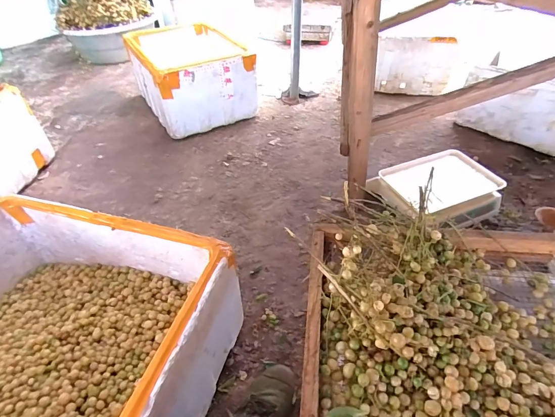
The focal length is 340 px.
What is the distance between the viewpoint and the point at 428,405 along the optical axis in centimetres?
41.9

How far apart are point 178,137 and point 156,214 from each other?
0.394 m

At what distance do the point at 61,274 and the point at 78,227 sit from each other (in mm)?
167

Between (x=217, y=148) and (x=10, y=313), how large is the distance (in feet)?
2.843

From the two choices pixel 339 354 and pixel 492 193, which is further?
pixel 492 193

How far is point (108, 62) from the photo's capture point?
187.4 centimetres

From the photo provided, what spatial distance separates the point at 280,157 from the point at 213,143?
0.963 feet

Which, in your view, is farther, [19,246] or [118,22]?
[118,22]

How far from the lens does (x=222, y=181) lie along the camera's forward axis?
4.107 ft

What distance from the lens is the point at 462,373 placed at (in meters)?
0.448

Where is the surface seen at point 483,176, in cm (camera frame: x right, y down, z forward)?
(64.0, -9.9, 105.4)

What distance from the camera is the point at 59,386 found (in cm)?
57.5

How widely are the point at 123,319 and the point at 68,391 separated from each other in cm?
14.3

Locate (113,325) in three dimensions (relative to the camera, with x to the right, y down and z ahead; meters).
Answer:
(-0.317, 0.226, 0.661)

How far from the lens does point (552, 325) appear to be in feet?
1.638

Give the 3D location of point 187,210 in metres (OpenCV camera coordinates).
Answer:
(-0.309, 0.008, 1.172)

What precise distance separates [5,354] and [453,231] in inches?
33.91

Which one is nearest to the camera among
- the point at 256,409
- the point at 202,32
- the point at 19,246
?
the point at 256,409

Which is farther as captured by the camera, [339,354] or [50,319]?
[50,319]

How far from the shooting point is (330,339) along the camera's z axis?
1.608 ft

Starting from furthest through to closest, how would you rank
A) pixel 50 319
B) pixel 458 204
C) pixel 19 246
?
pixel 458 204 > pixel 19 246 > pixel 50 319

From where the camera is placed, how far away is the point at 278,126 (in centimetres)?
150.8

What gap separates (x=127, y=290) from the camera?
2.459 feet
